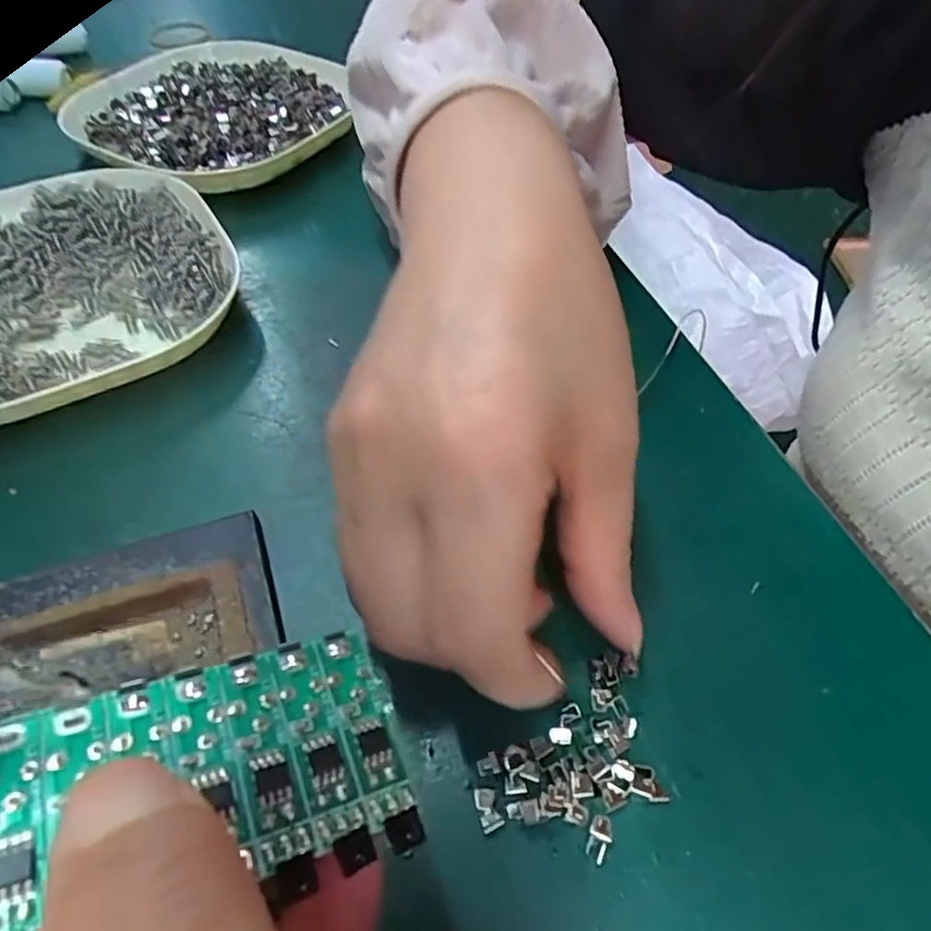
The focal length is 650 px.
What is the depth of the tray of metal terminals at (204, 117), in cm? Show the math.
Edges: (64, 134), (346, 76)
Actual span ≈ 16.1 cm
Apparent span = √((346 - 64)² + (134 - 76)²) = 288 px
Distance = focal length · actual span / apparent span = 650 · 16.1 / 288 = 36.3 cm
